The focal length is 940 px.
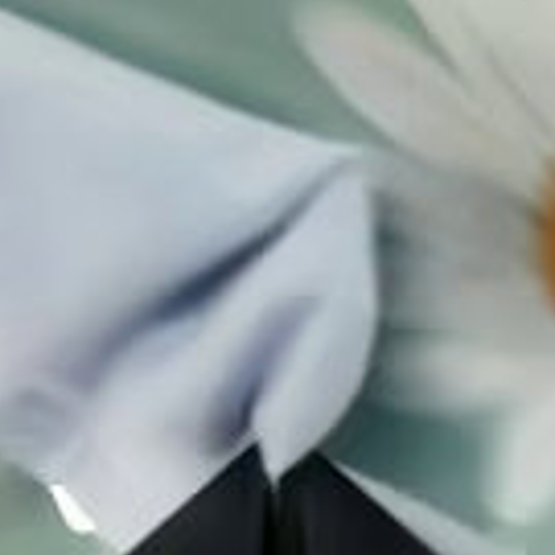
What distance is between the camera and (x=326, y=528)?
148mm

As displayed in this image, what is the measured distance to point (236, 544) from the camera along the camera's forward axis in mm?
141

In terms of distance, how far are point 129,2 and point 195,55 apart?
15mm

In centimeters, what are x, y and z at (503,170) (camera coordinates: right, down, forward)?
(3.6, -1.7, 14.9)

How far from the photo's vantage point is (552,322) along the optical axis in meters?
0.16

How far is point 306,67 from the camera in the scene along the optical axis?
0.508 ft

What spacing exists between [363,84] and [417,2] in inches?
0.65

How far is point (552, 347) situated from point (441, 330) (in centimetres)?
1.9

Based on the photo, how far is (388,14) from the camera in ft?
0.47

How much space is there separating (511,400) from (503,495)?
0.02m

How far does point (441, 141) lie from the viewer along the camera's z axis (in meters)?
0.15

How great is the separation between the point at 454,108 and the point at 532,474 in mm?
72

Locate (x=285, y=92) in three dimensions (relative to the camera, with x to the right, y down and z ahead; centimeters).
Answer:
(0.1, -3.1, 15.9)

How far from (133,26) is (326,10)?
0.04m

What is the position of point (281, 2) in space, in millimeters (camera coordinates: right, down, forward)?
(1, -44, 150)

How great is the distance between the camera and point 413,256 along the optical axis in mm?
164

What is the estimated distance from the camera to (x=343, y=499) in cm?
15.9

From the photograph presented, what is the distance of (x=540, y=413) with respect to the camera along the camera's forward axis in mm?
168
